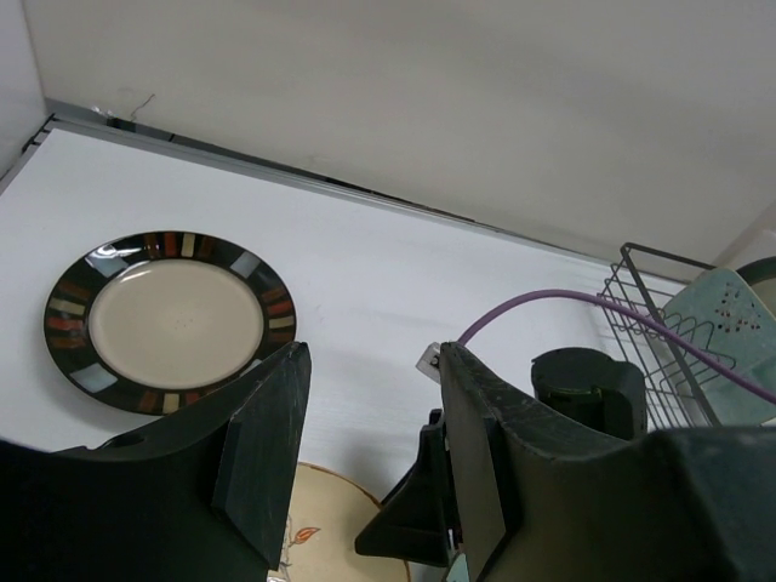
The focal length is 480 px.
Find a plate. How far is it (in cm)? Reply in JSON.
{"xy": [158, 318], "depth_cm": 46.0}
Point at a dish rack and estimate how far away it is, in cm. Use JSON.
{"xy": [637, 340], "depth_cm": 73.3}
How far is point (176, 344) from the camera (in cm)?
44.8
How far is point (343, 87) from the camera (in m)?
0.634
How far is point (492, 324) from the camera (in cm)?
63.6
